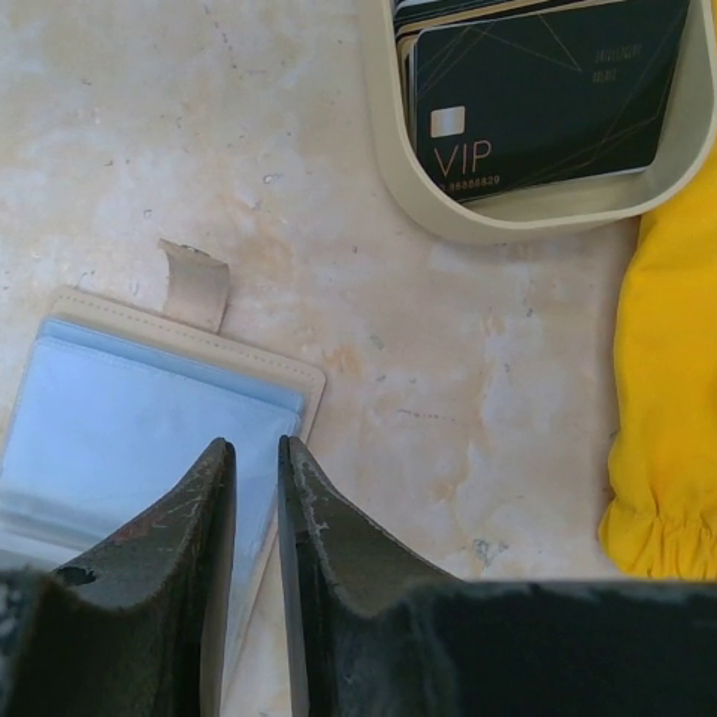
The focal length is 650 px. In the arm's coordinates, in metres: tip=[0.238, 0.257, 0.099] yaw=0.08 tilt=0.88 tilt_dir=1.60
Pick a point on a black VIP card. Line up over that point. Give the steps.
Black VIP card: pixel (539, 88)
Where the gripper would land: (247, 423)
Error right in the image ≈ 0.091 m
Error up in the image ≈ 0.107 m
Image right, in the arm's axes = (cos(yaw), sin(yaw)) = (cos(0.08), sin(0.08)) = (0.997, 0.080)
Image up, in the arm's axes = (-sin(yaw), cos(yaw)) = (-0.080, 0.997)
Move = error right × image right + error up × image up = 0.091 × (0.997, 0.080) + 0.107 × (-0.080, 0.997) = (0.082, 0.114) m
Goal = tip + move = (0.238, 0.257) + (0.082, 0.114) = (0.320, 0.371) m
Distance to move = √(0.082² + 0.114²) = 0.140 m
Lined up before moving (within 0.02 m)? 0.140 ≥ 0.02, so no
